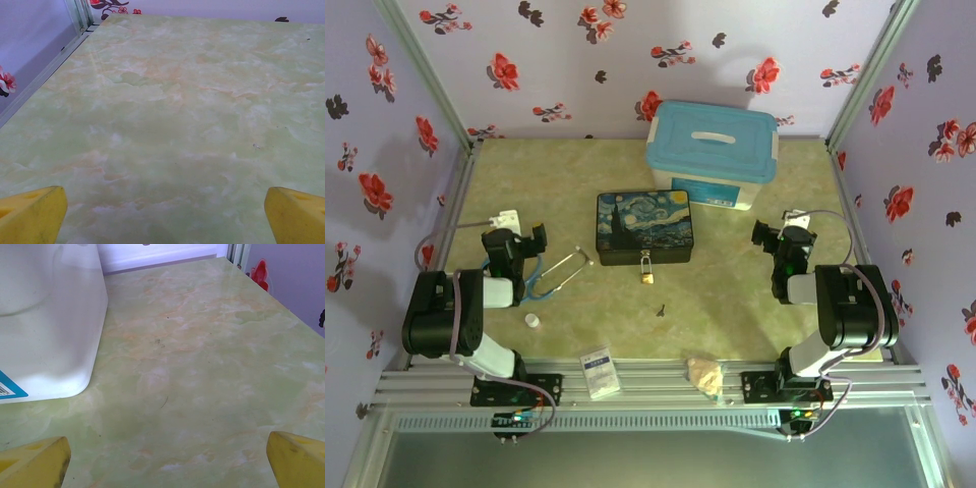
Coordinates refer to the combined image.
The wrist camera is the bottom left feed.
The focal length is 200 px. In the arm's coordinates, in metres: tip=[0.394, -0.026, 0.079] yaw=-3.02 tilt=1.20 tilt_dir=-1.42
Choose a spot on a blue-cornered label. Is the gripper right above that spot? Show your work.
Blue-cornered label: pixel (10, 389)
Where the gripper would land: (173, 482)
Error right in the image ≈ -0.136 m
Error up in the image ≈ 0.065 m
Image right, in the arm's axes = (cos(yaw), sin(yaw)) = (cos(-3.02), sin(-3.02)) = (-0.993, -0.121)
Image up, in the arm's axes = (-sin(yaw), cos(yaw)) = (0.121, -0.993)
Move = error right × image right + error up × image up = -0.136 × (-0.993, -0.121) + 0.065 × (0.121, -0.993) = (0.143, -0.048) m
Goal = tip + move = (0.394, -0.026) + (0.143, -0.048) = (0.537, -0.074) m
Length of the move = √(0.143² + (-0.048)²) = 0.151 m
Lined up (within 0.02 m)? 0.151 ≥ 0.02, so no
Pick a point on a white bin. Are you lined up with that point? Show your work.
White bin: pixel (46, 320)
Where the gripper would land: (173, 482)
Error right in the image ≈ -0.077 m
Error up in the image ≈ 0.073 m
Image right, in the arm's axes = (cos(yaw), sin(yaw)) = (cos(-3.02), sin(-3.02)) = (-0.993, -0.121)
Image up, in the arm's axes = (-sin(yaw), cos(yaw)) = (0.121, -0.993)
Move = error right × image right + error up × image up = -0.077 × (-0.993, -0.121) + 0.073 × (0.121, -0.993) = (0.085, -0.063) m
Goal = tip + move = (0.394, -0.026) + (0.085, -0.063) = (0.479, -0.089) m
Length of the move = √(0.085² + (-0.063)²) = 0.106 m
Lined up (within 0.02 m)? 0.106 ≥ 0.02, so no
